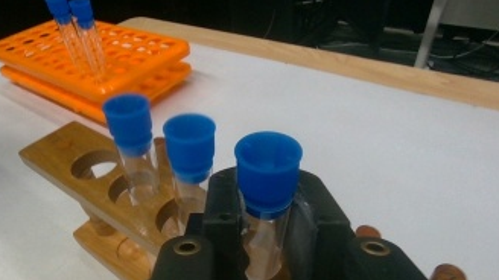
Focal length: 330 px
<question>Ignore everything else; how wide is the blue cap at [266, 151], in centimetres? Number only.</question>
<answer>1.2</answer>
